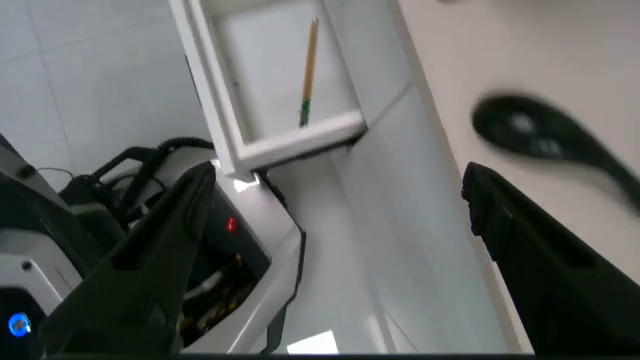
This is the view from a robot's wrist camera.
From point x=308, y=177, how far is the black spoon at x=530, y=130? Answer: Straight line: 78.2 cm.
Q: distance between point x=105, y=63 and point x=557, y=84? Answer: About 114.3 cm.
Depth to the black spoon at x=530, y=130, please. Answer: Estimated at 19.1 cm.
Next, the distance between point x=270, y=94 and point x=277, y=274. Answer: I'd say 38.9 cm.
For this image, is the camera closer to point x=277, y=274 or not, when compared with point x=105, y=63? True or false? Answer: True.
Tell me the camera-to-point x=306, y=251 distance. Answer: Somewhere near 97.1 cm.
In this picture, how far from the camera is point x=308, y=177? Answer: Maybe 95.8 cm.
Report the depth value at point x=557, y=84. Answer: The camera is 21.1 cm from point x=557, y=84.
